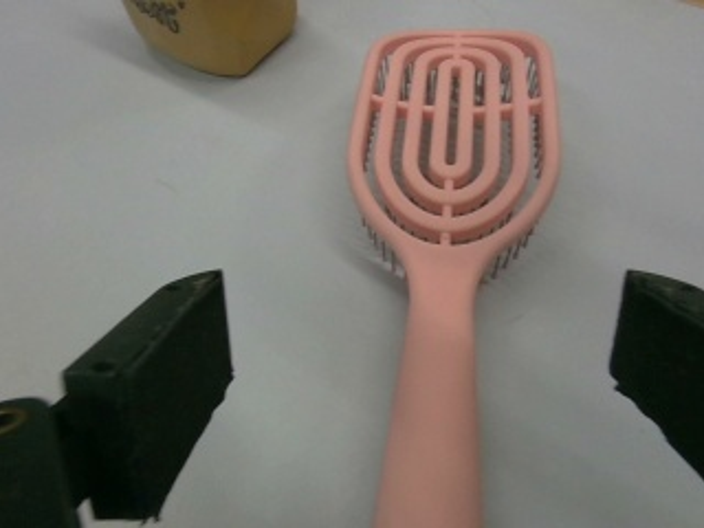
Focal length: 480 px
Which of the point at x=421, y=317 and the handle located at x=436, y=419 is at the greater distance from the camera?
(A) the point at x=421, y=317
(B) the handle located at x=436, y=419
A
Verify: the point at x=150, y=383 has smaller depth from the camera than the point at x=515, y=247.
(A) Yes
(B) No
A
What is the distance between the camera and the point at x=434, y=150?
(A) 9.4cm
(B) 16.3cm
B
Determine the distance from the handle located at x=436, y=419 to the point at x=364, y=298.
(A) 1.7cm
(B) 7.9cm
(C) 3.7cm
B
